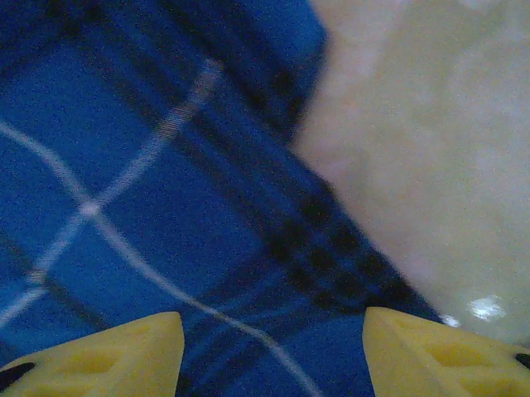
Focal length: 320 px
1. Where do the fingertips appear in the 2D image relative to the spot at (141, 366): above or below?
Above.
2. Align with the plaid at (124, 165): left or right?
Left.
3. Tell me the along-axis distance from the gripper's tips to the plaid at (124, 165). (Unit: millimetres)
Around 29 mm.
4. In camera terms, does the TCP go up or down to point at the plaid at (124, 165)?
Up.
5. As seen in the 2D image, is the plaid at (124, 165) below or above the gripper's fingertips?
Above.
